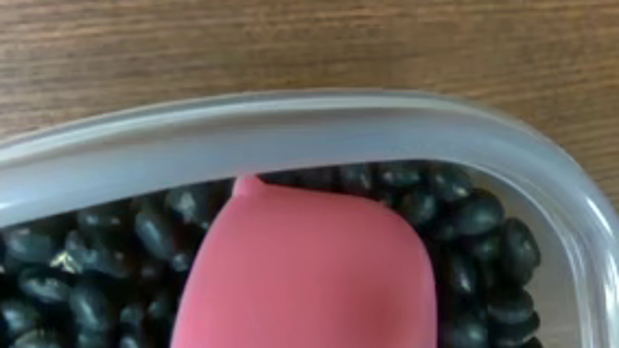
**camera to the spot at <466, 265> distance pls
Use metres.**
About 0.143 metres from the camera.

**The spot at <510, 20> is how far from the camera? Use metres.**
About 0.185 metres from the camera.

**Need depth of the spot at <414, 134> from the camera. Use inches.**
Around 4.6 inches.

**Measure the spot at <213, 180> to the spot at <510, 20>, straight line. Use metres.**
That's roughly 0.097 metres.

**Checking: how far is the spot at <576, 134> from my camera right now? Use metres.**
0.190 metres, roughly.

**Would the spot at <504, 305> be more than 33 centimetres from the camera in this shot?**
No

